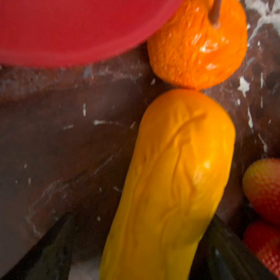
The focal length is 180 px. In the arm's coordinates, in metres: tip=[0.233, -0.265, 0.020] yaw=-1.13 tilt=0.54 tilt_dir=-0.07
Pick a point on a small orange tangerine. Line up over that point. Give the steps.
Small orange tangerine: at (196, 41)
Where the gripper would land: (137, 223)
Offset right in the image ≈ 0.018 m
Offset up in the image ≈ 0.081 m
Image right, in the arm's axes = (cos(yaw), sin(yaw)) = (cos(-1.13), sin(-1.13)) = (0.427, -0.904)
Image up, in the arm's axes = (-sin(yaw), cos(yaw)) = (0.904, 0.427)
Move = offset right * image right + offset up * image up = 0.018 * (0.427, -0.904) + 0.081 * (0.904, 0.427) = (0.081, 0.018) m
New position = tip + move = (0.233, -0.265) + (0.081, 0.018) = (0.314, -0.247) m
Length of the move = sqrt(0.081^2 + 0.018^2) = 0.083 m
Already lined up (within 0.02 m)? 0.083 >= 0.02, so no
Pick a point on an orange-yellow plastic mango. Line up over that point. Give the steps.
Orange-yellow plastic mango: at (172, 176)
Where the gripper would land: (137, 223)
Offset right in the image ≈ 0.007 m
Offset up in the image ≈ 0.030 m
Image right, in the arm's axes = (cos(yaw), sin(yaw)) = (cos(-1.13), sin(-1.13)) = (0.427, -0.904)
Image up, in the arm's axes = (-sin(yaw), cos(yaw)) = (0.904, 0.427)
Move = offset right * image right + offset up * image up = 0.007 * (0.427, -0.904) + 0.030 * (0.904, 0.427) = (0.030, 0.006) m
New position = tip + move = (0.233, -0.265) + (0.030, 0.006) = (0.263, -0.259) m
Length of the move = sqrt(0.030^2 + 0.006^2) = 0.031 m
Already lined up (within 0.02 m)? 0.031 >= 0.02, so no
